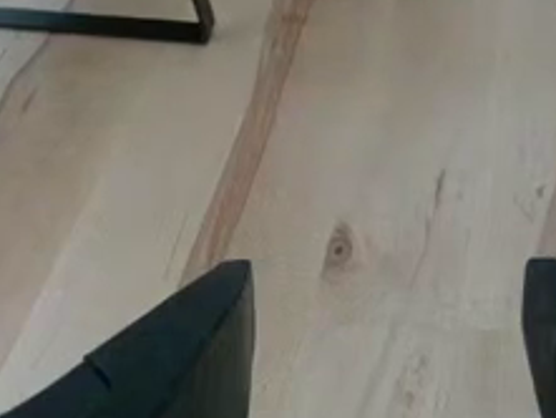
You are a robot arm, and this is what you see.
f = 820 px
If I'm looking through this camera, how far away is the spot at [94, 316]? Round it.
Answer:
26 centimetres
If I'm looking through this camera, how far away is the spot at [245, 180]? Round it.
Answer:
28 centimetres
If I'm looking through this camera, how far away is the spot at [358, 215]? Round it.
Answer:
27 centimetres
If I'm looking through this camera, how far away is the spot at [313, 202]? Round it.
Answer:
27 centimetres
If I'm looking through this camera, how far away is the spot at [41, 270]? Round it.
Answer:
27 centimetres
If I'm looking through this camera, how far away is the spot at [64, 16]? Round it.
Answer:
35 centimetres
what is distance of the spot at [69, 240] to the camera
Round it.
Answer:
28 centimetres
